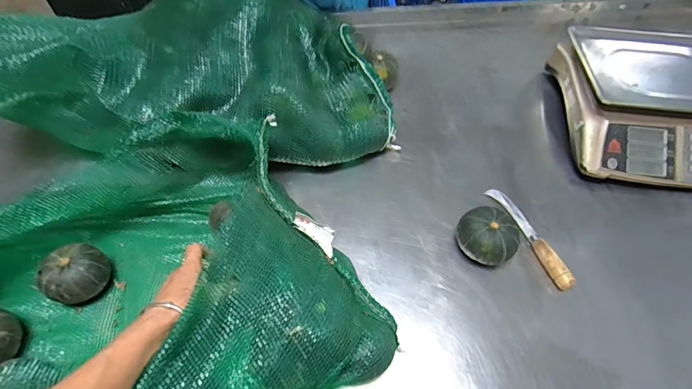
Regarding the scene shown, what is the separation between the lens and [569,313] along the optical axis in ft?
1.893

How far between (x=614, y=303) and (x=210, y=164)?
0.688 m

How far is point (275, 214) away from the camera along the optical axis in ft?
1.807

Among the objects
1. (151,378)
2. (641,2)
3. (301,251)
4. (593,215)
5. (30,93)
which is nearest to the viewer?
(151,378)

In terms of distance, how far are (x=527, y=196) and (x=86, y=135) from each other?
0.766 meters

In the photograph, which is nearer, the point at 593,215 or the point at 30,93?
the point at 30,93

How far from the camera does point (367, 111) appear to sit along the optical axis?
70.2cm

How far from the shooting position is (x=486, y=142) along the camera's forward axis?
2.519ft

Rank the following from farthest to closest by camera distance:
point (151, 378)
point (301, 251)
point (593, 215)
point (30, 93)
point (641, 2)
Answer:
point (641, 2)
point (593, 215)
point (30, 93)
point (301, 251)
point (151, 378)

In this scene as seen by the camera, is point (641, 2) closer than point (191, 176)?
No

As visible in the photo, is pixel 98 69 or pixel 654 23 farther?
pixel 654 23

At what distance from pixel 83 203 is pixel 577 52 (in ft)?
3.014

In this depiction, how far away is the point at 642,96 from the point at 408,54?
46.9 cm

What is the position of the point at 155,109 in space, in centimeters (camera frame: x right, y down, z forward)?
(-30.1, -13.5, 60.7)

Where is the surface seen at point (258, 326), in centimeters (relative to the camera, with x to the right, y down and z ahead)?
(-9.8, 14.7, 42.9)

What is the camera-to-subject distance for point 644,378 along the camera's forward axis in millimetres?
532

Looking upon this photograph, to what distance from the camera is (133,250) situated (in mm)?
613

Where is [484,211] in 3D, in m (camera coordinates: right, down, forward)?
(0.222, 0.026, 0.613)

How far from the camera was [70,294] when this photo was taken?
52.6cm

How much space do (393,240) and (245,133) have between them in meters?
0.294

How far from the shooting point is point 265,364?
41.7 cm

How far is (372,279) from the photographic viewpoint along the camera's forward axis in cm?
60.6

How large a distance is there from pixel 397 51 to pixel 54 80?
0.671 m
